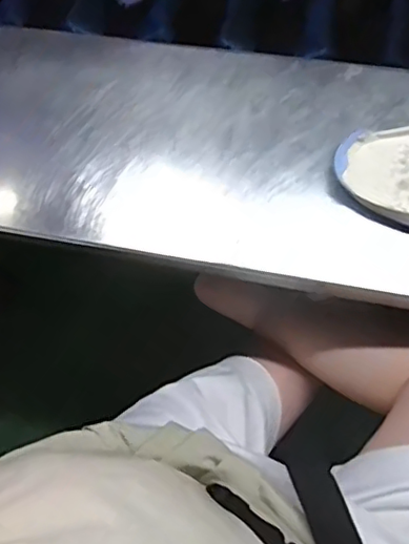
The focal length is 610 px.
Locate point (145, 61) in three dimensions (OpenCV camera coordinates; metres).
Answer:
(-0.066, -0.233, 0.653)

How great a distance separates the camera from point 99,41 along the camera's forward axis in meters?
0.670

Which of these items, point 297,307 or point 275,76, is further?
point 297,307

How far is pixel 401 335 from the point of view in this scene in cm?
70.5

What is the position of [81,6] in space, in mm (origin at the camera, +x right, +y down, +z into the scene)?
(-156, -334, 734)

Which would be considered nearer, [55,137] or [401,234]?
[401,234]

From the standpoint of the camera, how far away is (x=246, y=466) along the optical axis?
498 millimetres

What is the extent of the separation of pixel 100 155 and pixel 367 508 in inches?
16.32

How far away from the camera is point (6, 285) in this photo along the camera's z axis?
4.447ft

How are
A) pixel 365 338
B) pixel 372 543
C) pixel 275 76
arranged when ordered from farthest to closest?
pixel 365 338
pixel 275 76
pixel 372 543

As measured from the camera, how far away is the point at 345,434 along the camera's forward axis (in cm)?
65.5

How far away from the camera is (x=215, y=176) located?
1.995 feet

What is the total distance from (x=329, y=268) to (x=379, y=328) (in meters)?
0.179

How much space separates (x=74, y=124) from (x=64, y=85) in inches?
2.05

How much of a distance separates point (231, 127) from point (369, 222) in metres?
0.168

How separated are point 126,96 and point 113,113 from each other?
25 millimetres

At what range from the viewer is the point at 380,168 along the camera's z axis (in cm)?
57.8

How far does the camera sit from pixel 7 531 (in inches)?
9.59

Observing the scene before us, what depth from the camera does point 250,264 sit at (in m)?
0.589

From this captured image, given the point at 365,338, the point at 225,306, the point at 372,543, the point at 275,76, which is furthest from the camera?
the point at 225,306

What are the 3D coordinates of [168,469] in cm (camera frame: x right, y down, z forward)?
(-1.9, 10.2, 33.6)

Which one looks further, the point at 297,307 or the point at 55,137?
the point at 297,307

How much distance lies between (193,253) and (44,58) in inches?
11.61
